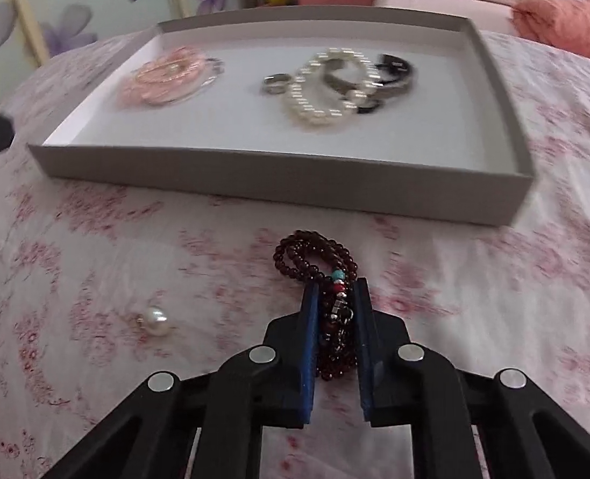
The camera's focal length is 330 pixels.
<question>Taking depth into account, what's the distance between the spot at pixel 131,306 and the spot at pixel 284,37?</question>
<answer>26.4 cm.</answer>
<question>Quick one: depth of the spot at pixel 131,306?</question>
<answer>14.2 cm.</answer>
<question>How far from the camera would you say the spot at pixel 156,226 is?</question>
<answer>16.7 cm.</answer>
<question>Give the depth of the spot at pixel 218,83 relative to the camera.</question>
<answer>24.0 cm.</answer>
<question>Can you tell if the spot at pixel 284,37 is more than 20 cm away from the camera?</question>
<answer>Yes.</answer>
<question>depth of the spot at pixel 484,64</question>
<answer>18.1 cm.</answer>
